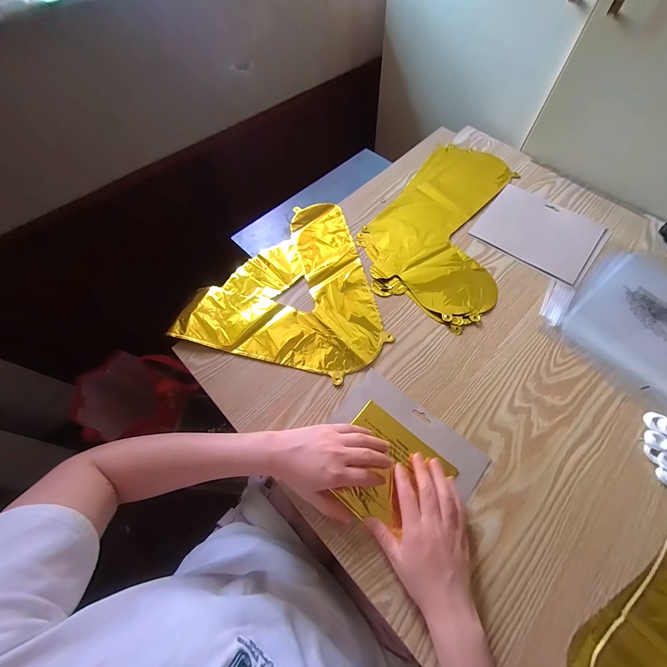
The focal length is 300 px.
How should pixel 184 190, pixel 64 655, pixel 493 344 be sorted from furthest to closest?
1. pixel 184 190
2. pixel 493 344
3. pixel 64 655

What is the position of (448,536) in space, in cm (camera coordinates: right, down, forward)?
(12.2, 21.6, 31.6)

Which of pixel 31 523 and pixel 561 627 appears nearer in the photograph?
pixel 31 523

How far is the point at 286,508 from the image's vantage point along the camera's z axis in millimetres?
511

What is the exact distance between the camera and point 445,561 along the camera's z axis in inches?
11.88

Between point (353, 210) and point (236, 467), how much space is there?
0.50 metres

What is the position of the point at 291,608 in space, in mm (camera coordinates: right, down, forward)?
(-49, 317, 343)

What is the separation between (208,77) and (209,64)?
0.03m

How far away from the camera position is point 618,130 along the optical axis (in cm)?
54.4

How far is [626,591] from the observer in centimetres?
32.2

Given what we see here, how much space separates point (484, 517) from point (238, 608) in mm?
283

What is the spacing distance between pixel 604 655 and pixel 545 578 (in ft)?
0.23

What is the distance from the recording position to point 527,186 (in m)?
0.62

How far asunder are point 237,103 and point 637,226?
3.809 ft

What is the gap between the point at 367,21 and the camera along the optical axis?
2.931ft

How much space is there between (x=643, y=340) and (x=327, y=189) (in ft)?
2.11

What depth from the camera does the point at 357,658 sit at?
379 millimetres

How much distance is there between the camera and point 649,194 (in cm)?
56.3

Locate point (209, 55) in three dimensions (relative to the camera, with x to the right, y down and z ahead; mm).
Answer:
(-353, -793, 847)

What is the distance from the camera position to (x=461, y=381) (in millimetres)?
433

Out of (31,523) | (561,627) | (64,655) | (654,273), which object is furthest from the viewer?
(654,273)

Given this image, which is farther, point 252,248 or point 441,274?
point 252,248
